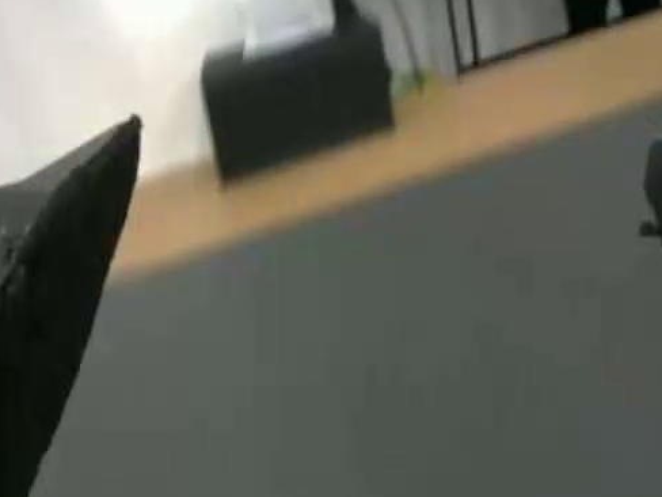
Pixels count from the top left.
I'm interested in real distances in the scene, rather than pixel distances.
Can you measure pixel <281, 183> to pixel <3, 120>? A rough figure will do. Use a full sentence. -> As the crow flies, pixel <281, 183> to pixel <3, 120> is 37 centimetres.
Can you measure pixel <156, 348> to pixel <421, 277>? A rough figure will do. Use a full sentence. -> As the crow flies, pixel <156, 348> to pixel <421, 277> is 19 centimetres.
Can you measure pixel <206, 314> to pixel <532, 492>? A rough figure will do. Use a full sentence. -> As the crow flies, pixel <206, 314> to pixel <532, 492> is 27 centimetres.
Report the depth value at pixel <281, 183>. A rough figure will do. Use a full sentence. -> From the lens, pixel <281, 183> is about 69 centimetres away.
